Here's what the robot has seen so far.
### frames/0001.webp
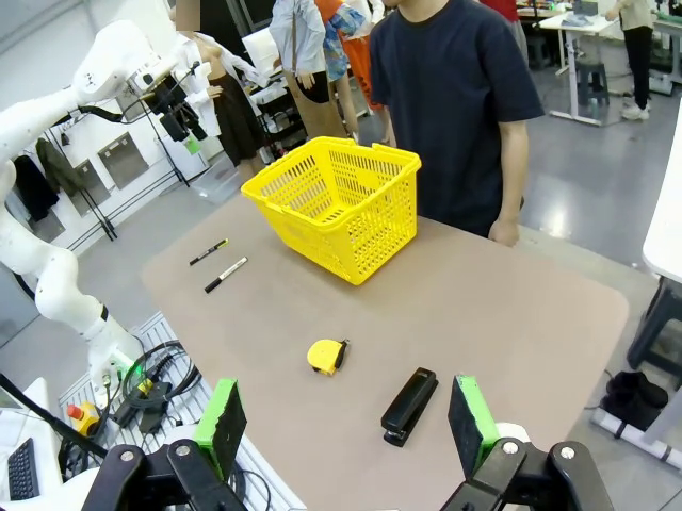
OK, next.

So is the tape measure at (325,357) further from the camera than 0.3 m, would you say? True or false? True
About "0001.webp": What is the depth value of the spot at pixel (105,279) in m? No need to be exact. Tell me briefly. That's 3.2 m.
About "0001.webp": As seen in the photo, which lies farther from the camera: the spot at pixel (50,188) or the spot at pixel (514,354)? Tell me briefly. I think the spot at pixel (50,188).
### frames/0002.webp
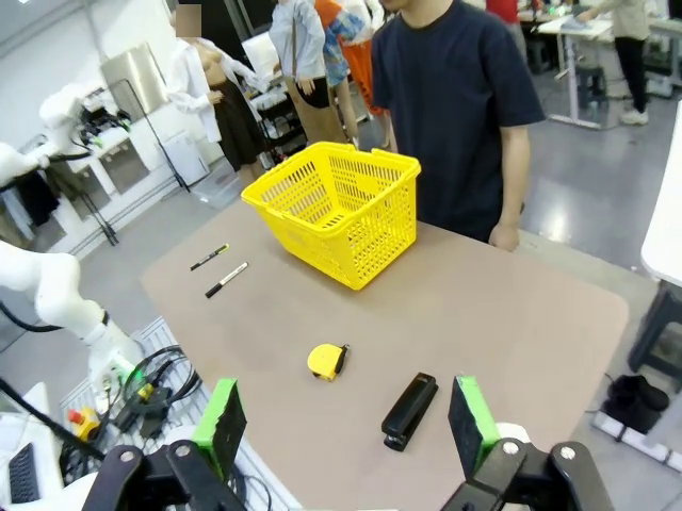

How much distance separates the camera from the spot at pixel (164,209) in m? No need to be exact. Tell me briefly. Roughly 4.0 m from the viewpoint.
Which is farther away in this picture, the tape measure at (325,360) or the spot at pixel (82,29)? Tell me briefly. Probably the spot at pixel (82,29).
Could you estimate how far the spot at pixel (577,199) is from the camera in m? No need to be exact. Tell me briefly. That's 2.2 m.
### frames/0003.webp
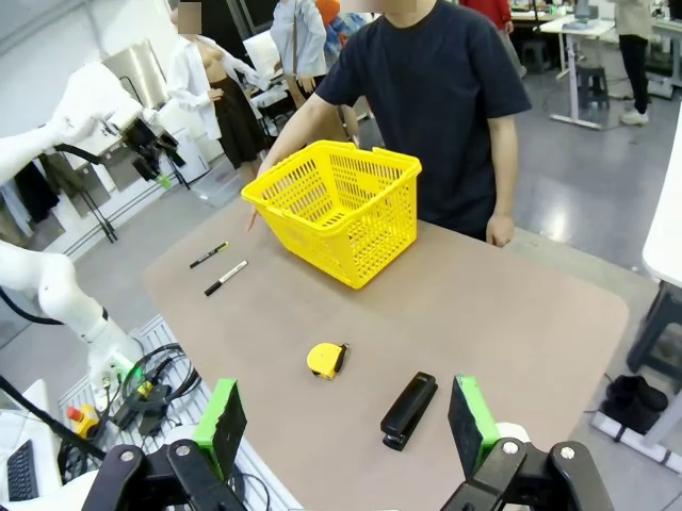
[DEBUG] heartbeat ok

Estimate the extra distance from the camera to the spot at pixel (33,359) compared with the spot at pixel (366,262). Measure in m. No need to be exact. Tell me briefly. Looks like 1.9 m.
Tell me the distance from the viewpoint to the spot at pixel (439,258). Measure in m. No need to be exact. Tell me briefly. Close to 0.8 m.
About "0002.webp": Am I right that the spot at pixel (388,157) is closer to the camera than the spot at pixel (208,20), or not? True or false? True
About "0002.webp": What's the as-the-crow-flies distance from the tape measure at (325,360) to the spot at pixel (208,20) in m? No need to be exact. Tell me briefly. roughly 3.6 m
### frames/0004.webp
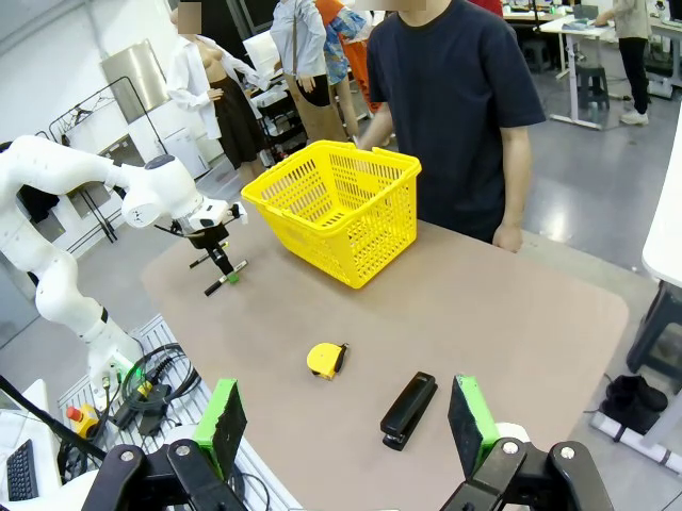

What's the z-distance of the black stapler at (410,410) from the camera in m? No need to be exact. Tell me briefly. About 0.5 m.
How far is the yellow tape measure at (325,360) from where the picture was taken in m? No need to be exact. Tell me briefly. Around 0.6 m.
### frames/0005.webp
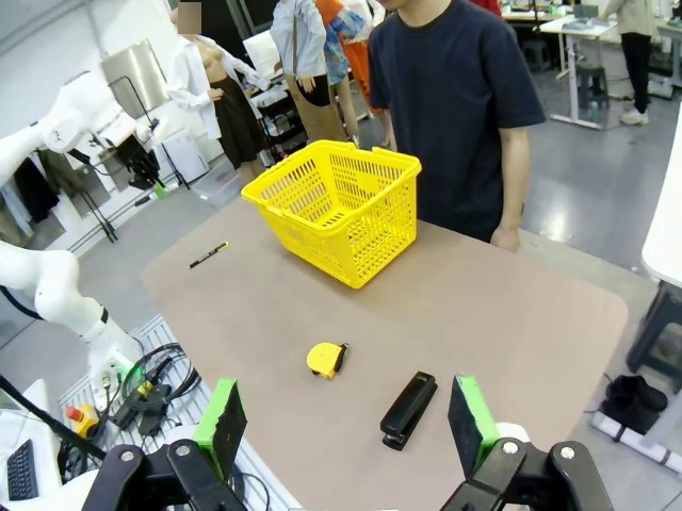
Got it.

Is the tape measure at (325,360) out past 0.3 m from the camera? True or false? True
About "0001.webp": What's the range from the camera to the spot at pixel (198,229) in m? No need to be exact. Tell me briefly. Its depth is about 1.2 m.
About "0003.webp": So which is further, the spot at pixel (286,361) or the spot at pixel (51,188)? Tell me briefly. Farther: the spot at pixel (51,188)
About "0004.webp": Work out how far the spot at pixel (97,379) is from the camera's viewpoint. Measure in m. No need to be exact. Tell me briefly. Roughly 0.9 m from the viewpoint.
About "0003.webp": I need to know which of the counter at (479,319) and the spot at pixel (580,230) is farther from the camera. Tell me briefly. That's the spot at pixel (580,230).
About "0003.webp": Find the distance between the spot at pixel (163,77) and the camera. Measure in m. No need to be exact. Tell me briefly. Estimated at 3.8 m.
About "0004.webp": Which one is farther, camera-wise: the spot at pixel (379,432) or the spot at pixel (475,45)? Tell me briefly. The spot at pixel (475,45), I'd say.
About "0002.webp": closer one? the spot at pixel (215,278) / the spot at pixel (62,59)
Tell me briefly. The spot at pixel (215,278) is closer to the camera.
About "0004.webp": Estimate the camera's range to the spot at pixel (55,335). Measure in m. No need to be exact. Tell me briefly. Around 2.8 m.
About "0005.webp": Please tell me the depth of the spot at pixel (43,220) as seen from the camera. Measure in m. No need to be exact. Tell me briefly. Depth: 3.5 m.
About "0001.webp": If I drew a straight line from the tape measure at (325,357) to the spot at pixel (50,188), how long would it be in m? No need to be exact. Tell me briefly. They're about 4.3 m apart.
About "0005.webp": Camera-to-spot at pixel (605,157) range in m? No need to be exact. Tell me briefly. Maybe 2.4 m.
